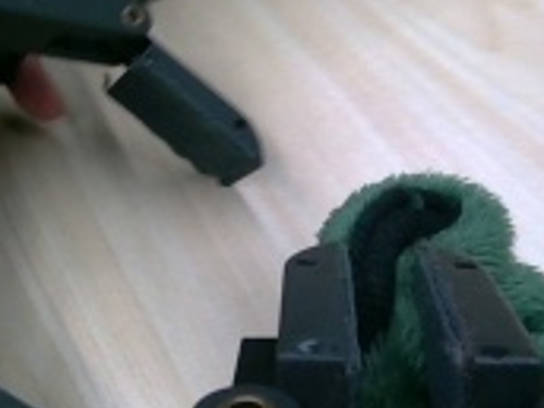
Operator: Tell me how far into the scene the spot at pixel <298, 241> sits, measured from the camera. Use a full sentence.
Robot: Measured from the camera, the spot at pixel <298, 241> is 18.3 cm away.
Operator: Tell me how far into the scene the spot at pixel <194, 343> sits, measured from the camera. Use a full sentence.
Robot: Measured from the camera, the spot at pixel <194, 343> is 17.0 cm away.
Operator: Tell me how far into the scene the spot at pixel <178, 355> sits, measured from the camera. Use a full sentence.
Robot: Measured from the camera, the spot at pixel <178, 355> is 16.8 cm away.
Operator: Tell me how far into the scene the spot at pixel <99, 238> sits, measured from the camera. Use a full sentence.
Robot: Measured from the camera, the spot at pixel <99, 238> is 19.3 cm away.
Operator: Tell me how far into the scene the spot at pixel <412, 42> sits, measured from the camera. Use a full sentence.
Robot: Measured from the camera, the spot at pixel <412, 42> is 21.9 cm away.
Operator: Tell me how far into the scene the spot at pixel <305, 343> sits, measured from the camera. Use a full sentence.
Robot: Measured from the camera, the spot at pixel <305, 343> is 7.6 cm away.
